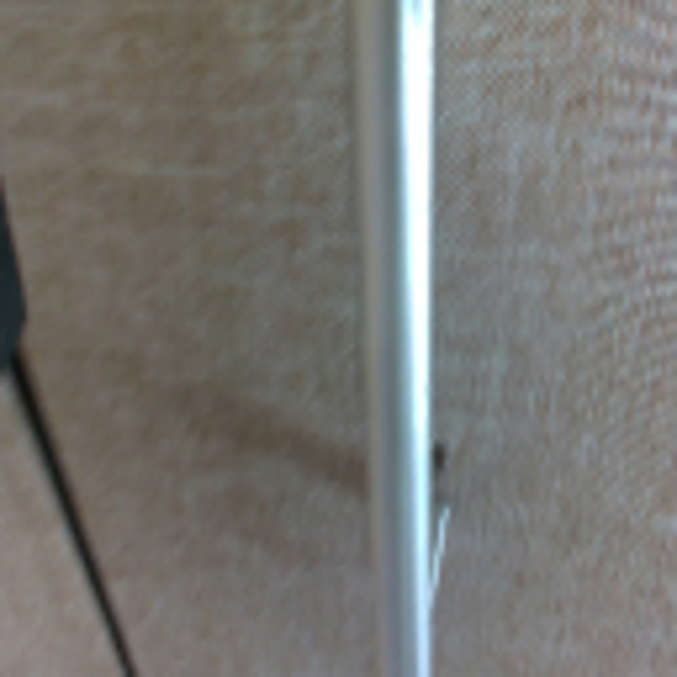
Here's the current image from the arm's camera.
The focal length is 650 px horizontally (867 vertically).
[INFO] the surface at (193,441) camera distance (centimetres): 17
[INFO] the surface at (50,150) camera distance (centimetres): 14
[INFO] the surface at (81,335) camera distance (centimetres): 16
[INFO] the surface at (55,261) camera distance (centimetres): 15
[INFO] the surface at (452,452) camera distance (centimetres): 15
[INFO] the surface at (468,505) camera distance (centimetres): 16
